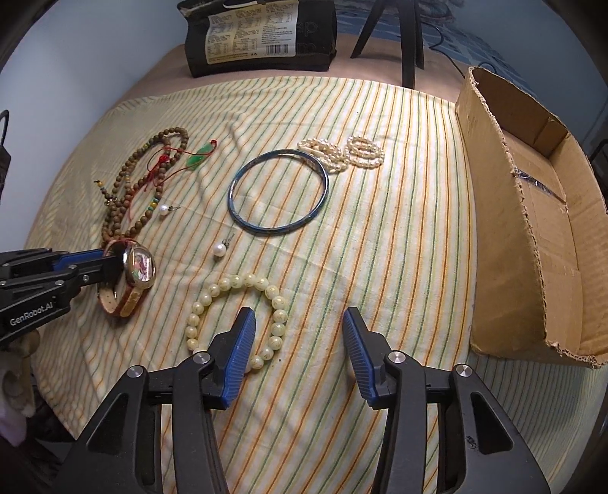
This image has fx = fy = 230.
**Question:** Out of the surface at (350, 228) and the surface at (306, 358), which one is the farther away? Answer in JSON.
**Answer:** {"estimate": "surface at (350, 228)"}

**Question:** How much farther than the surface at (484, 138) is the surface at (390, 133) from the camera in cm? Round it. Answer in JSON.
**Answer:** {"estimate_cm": 6}

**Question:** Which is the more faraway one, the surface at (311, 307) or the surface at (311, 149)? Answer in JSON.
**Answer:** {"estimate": "surface at (311, 149)"}

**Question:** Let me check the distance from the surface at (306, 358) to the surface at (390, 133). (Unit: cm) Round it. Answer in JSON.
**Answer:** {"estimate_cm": 18}

